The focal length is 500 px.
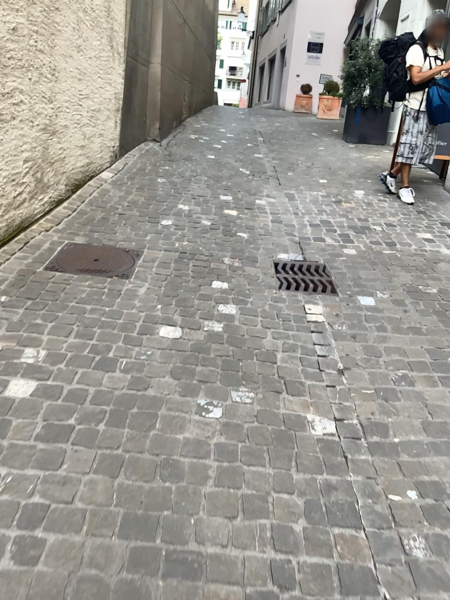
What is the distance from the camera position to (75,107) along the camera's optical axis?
13.0 feet

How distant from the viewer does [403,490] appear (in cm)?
170

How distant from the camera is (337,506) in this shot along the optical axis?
160 cm

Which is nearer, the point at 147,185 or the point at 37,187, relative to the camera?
the point at 37,187

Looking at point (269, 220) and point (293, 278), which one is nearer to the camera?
point (293, 278)

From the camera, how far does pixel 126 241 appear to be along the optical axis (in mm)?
3494

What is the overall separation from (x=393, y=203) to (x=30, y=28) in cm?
348

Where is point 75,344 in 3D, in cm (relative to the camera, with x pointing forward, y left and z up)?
(223, 66, -23)

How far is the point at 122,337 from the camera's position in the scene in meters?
2.34

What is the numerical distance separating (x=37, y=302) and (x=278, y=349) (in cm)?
124

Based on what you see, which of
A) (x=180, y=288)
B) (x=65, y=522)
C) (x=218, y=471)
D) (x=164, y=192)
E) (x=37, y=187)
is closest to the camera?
(x=65, y=522)

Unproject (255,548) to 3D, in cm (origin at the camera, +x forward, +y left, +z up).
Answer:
(143, -9, -72)

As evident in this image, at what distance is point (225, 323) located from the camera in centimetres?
257

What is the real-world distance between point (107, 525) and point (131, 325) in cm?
114

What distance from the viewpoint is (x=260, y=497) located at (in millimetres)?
1594

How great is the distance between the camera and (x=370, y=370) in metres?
2.33

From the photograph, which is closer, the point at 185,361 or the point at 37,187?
the point at 185,361

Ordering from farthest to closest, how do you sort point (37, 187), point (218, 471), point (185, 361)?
point (37, 187) > point (185, 361) > point (218, 471)

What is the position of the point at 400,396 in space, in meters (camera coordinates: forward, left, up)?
(2.16, -0.76, -0.44)

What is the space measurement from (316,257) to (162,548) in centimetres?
252

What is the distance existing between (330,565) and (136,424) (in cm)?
80

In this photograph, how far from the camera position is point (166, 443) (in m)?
1.76

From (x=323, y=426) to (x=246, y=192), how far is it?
334 cm
